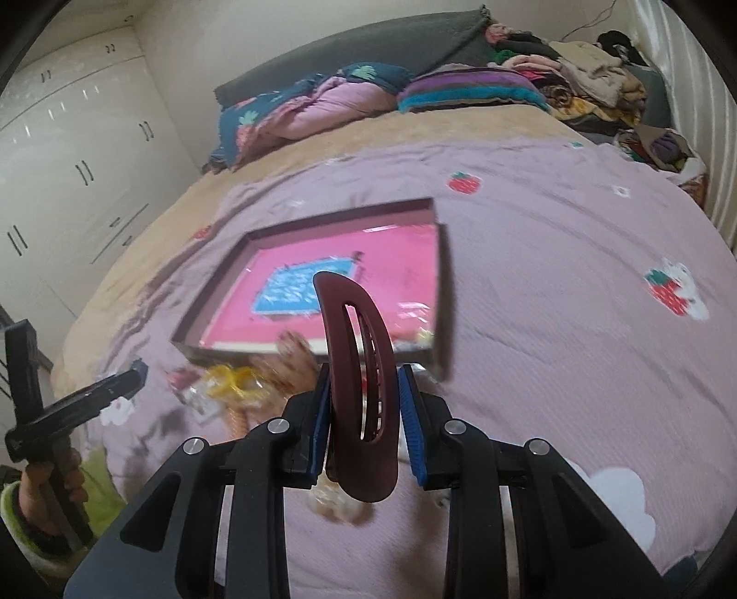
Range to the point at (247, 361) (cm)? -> 24.5
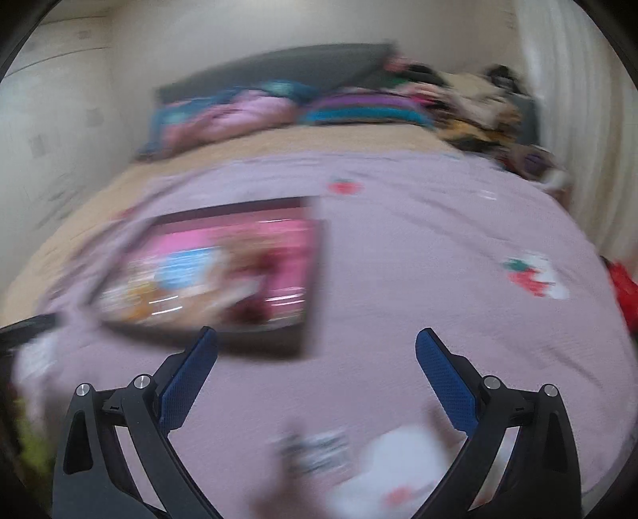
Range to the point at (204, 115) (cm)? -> 103.1
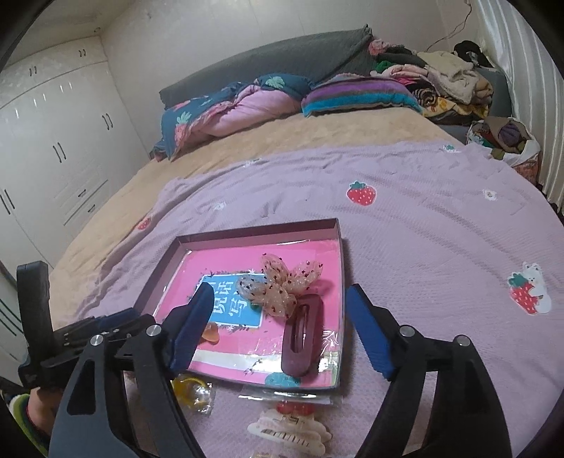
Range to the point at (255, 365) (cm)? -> 20.7
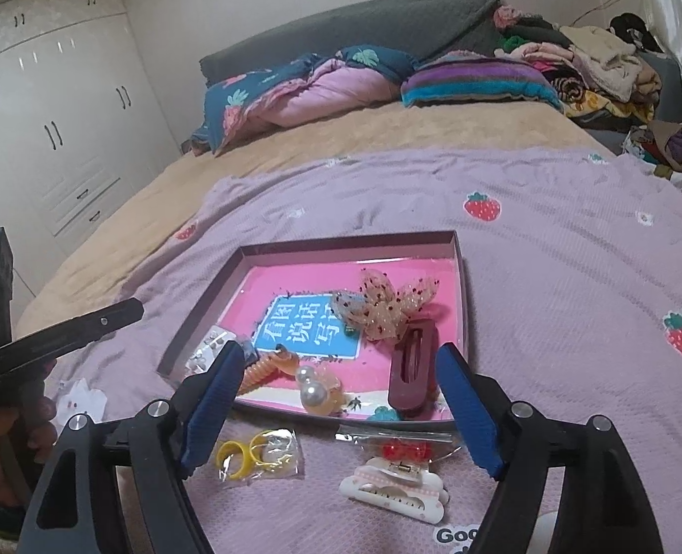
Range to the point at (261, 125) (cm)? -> 123.6
